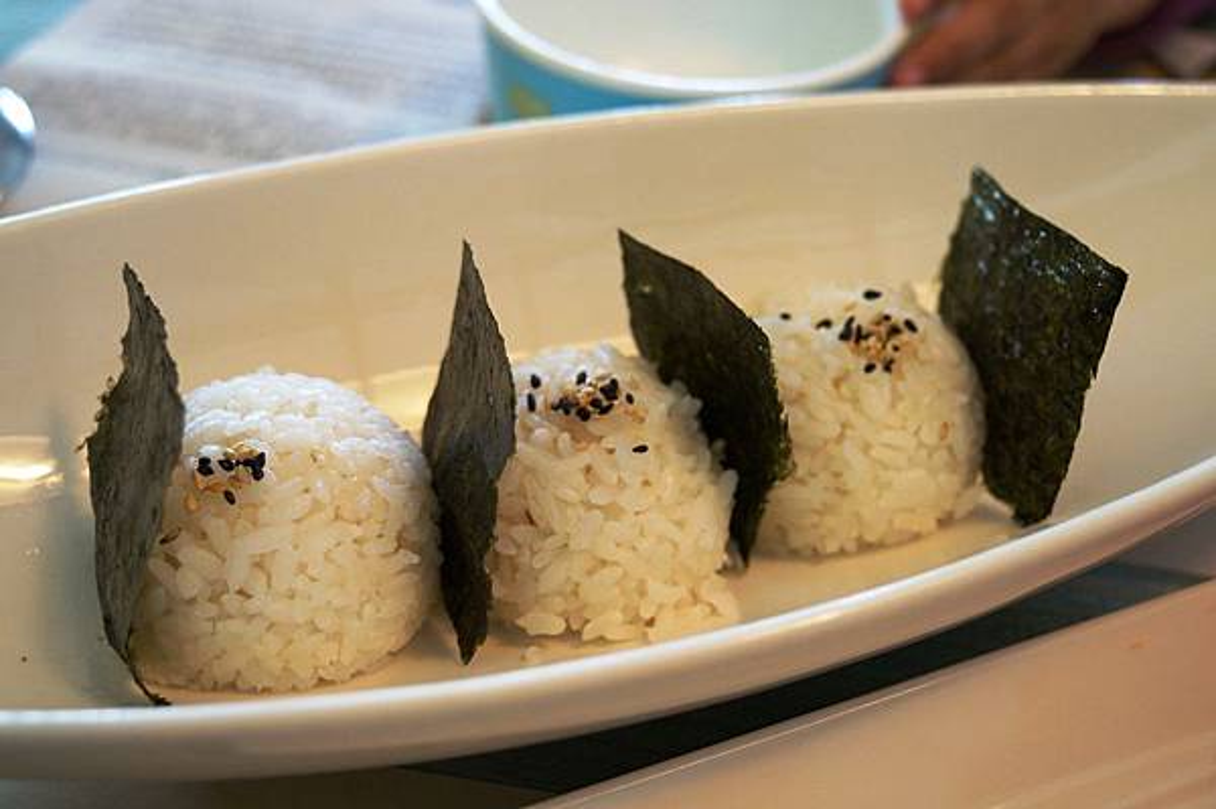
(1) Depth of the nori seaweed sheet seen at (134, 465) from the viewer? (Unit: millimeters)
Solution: 381 millimeters
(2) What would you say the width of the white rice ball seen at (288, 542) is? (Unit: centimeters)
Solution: 6.0 centimeters
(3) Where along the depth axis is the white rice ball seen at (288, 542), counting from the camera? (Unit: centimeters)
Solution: 39.0 centimeters
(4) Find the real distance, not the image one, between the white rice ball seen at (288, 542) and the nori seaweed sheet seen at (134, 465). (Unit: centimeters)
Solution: 3.1 centimeters
